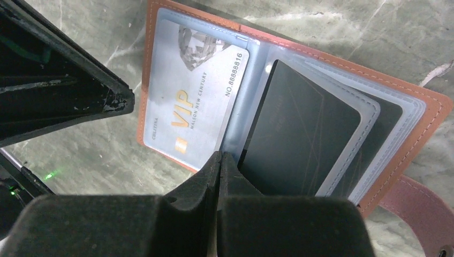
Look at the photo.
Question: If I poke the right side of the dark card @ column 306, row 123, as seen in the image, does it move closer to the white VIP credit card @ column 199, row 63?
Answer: yes

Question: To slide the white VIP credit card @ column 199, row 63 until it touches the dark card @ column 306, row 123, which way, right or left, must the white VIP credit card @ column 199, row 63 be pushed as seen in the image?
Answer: right

